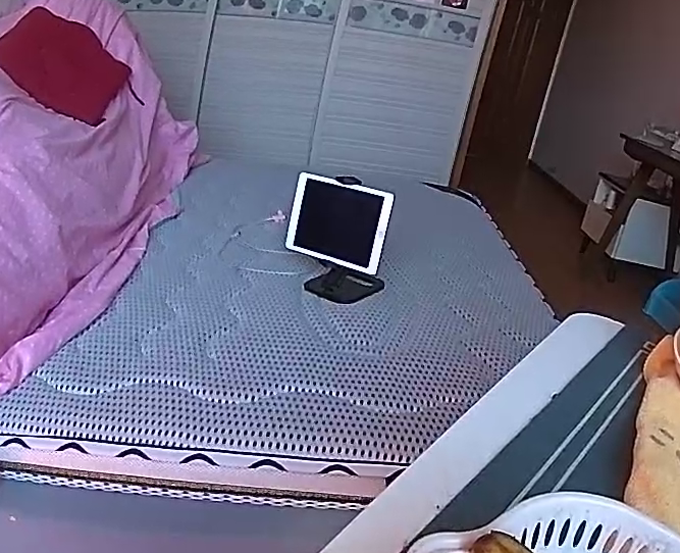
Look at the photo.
depth at the spot at pixel (95, 548) - 2.9 feet
the spot at pixel (100, 124) z-depth - 5.1 feet
depth to the spot at pixel (324, 36) - 11.2 feet
3D distance between the spot at pixel (324, 36) and the spot at pixel (460, 273) - 7.6 feet
